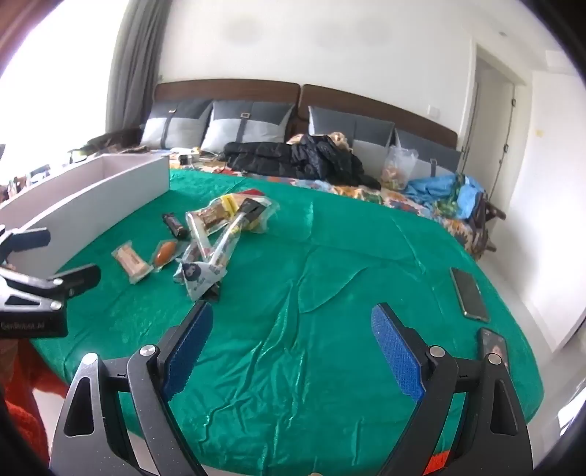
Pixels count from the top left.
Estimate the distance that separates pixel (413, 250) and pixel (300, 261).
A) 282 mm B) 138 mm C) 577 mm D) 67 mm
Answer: A
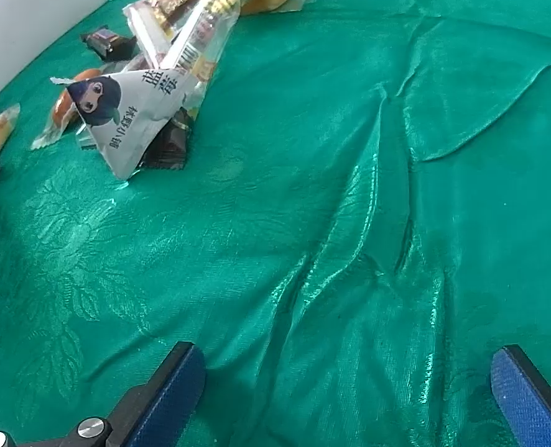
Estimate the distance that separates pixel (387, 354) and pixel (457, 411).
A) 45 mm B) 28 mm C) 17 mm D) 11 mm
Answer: B
